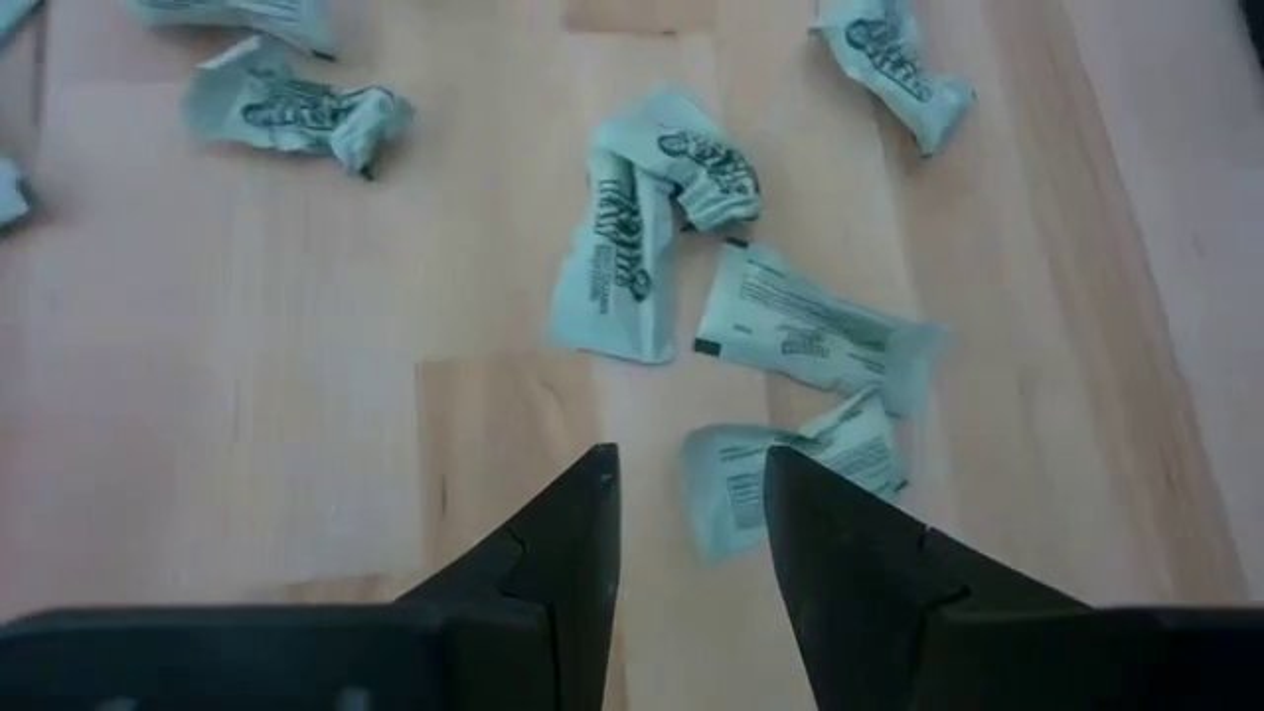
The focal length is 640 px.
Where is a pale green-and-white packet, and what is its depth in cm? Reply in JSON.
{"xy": [265, 109], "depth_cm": 15.7}
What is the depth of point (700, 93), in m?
0.181
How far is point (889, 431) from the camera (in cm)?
16.6
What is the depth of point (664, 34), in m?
0.184
